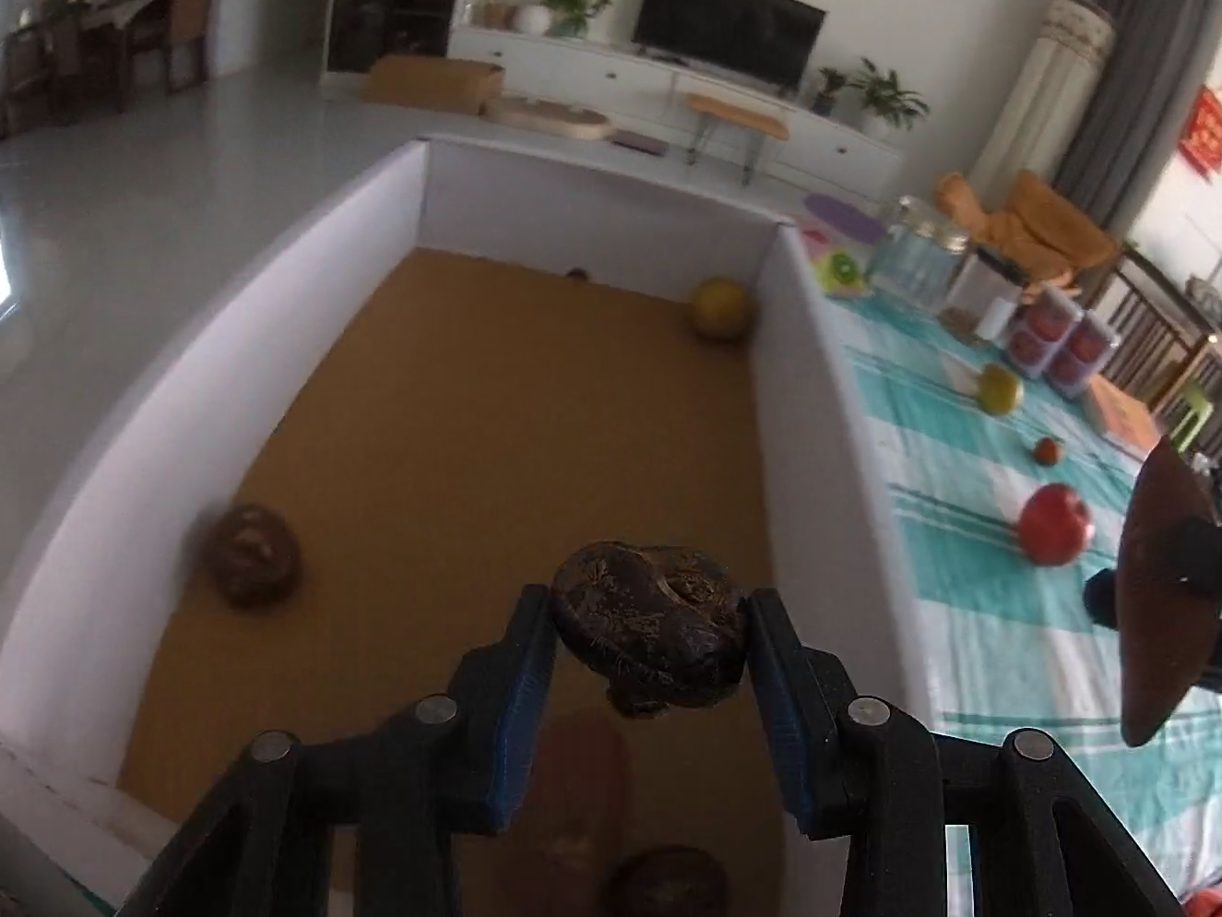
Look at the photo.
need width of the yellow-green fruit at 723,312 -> 5.1 cm.
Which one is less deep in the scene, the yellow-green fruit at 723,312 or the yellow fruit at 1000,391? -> The yellow-green fruit.
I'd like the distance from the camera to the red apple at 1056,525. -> 35.1 cm.
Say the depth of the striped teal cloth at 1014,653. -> 31.1 cm.
